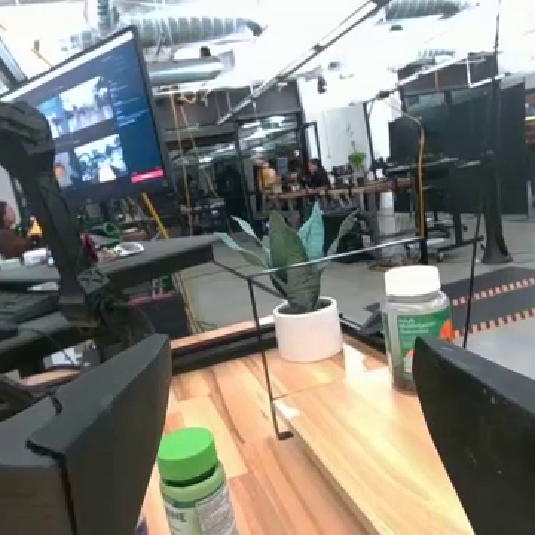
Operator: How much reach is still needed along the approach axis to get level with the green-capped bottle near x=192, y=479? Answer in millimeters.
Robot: 168 millimeters
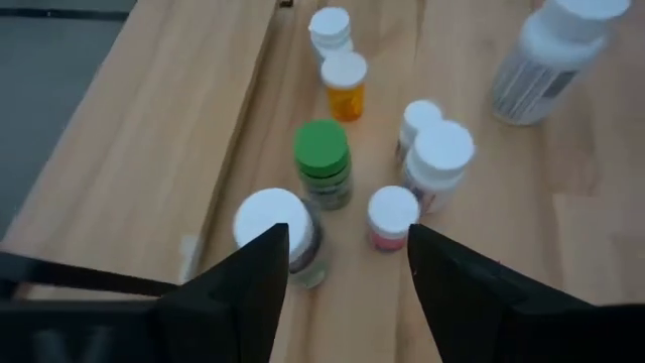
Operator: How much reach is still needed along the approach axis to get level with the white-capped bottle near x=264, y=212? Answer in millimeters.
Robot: 100 millimeters
